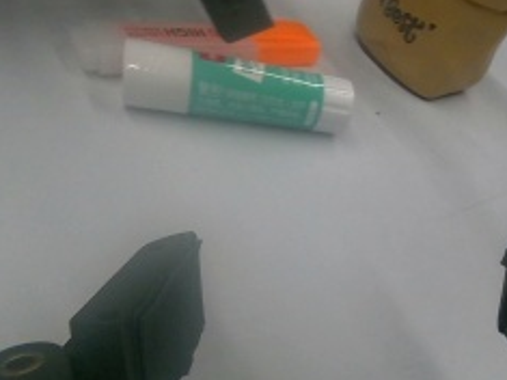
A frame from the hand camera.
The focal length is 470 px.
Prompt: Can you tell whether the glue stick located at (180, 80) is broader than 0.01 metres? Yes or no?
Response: yes

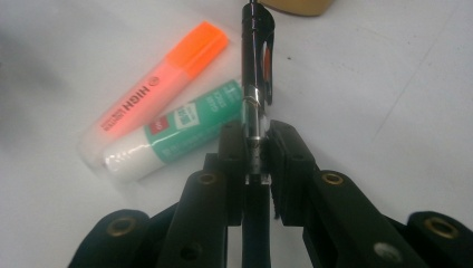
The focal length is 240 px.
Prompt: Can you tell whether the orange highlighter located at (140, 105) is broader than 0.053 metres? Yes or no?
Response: no

